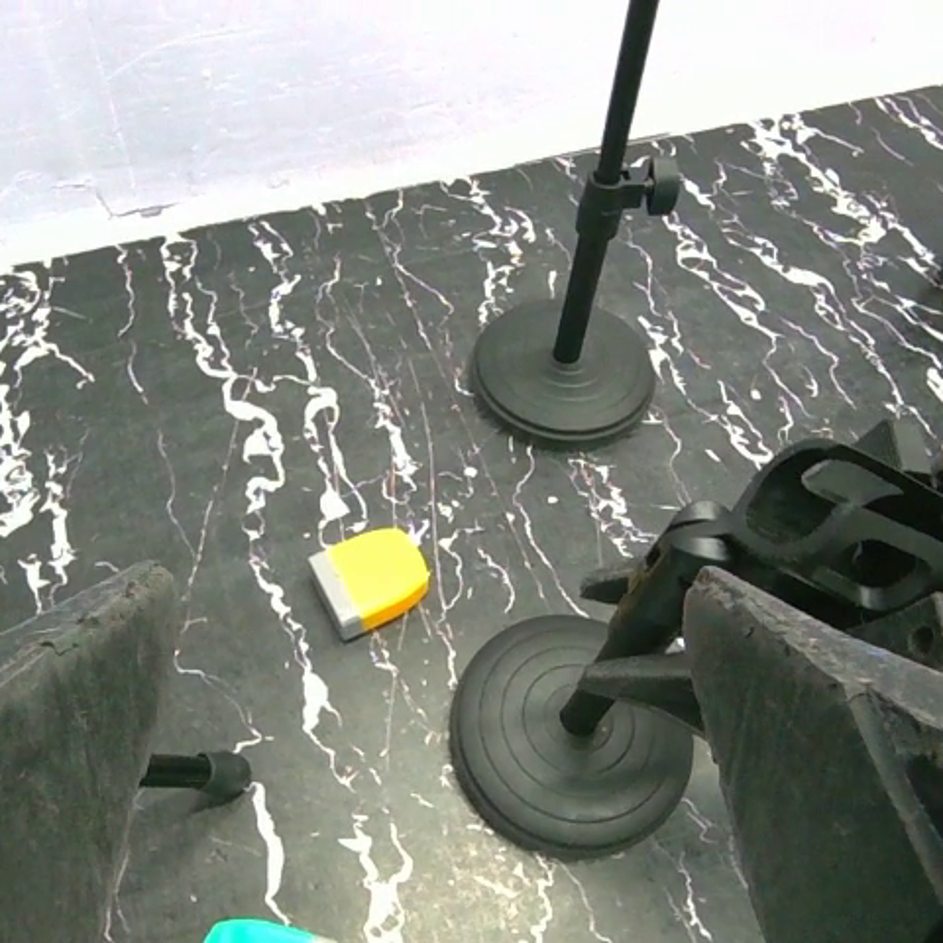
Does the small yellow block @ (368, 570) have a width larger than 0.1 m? no
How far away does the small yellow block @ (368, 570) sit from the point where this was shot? 0.423 m
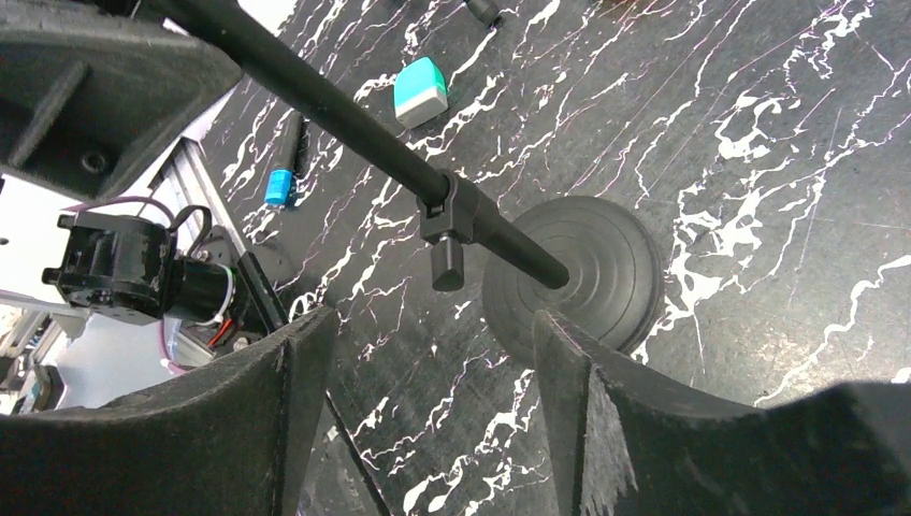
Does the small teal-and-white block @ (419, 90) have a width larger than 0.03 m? yes
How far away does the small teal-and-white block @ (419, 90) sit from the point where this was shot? 0.388 m
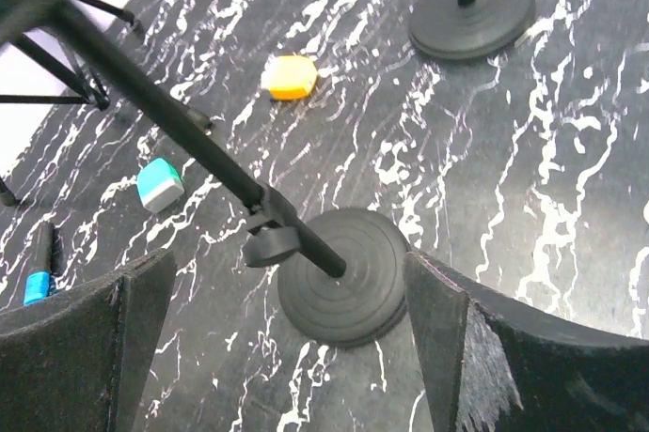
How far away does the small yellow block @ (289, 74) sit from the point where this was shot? 0.424 m
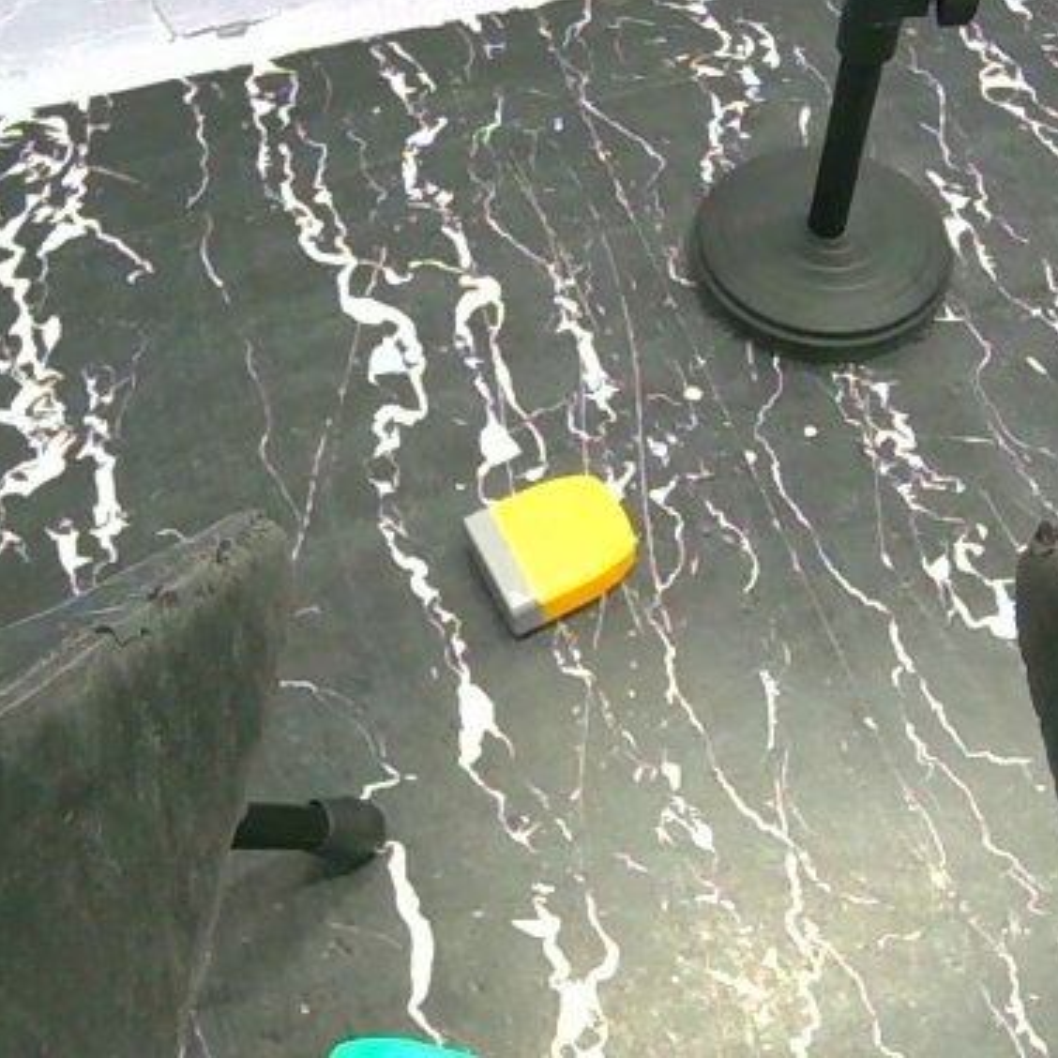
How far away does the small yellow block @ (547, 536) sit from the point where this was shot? 0.424 m
